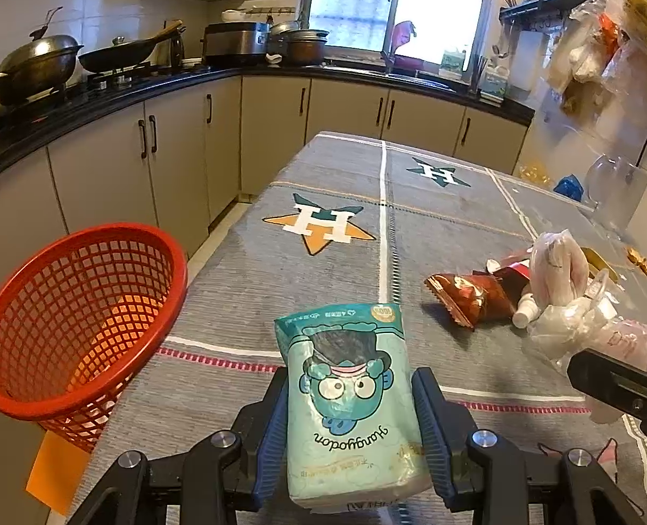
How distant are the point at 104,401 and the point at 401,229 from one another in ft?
0.959

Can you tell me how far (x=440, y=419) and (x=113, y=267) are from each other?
0.326 meters

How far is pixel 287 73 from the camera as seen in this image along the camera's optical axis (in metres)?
1.388

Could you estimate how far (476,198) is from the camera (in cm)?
42.8

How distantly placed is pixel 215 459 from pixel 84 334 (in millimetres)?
326

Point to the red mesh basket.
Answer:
[75, 321]

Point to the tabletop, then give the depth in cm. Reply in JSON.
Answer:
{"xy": [336, 177], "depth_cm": 40.7}

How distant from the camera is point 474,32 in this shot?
1508 mm

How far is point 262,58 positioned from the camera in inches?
57.99

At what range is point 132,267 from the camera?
285 mm

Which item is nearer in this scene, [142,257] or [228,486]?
[228,486]

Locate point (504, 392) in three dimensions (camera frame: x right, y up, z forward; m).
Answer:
(0.115, -0.082, 0.173)

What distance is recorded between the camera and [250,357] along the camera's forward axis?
0.585 feet

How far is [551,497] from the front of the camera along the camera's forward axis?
0.165 feet

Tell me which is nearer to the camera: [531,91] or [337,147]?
[337,147]

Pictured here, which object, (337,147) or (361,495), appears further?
(337,147)

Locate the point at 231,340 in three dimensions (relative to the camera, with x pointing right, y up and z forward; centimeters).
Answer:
(-5.6, -4.6, 18.7)

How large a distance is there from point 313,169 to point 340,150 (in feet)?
0.356

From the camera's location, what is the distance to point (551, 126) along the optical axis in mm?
1053

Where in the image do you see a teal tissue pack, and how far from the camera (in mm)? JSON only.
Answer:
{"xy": [352, 406], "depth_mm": 96}
